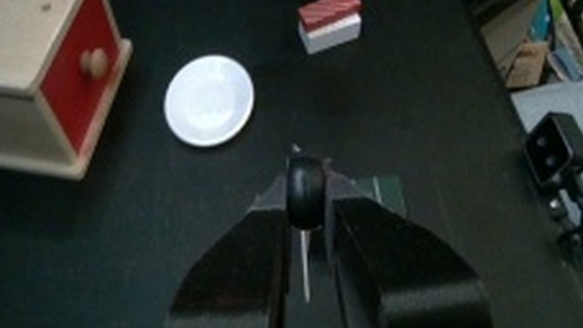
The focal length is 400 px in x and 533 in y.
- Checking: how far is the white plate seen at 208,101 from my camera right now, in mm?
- 448 millimetres
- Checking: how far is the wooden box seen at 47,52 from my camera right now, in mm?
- 335 millimetres
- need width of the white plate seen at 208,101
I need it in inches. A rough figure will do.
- 4 inches
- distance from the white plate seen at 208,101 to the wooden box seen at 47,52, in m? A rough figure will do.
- 0.16 metres
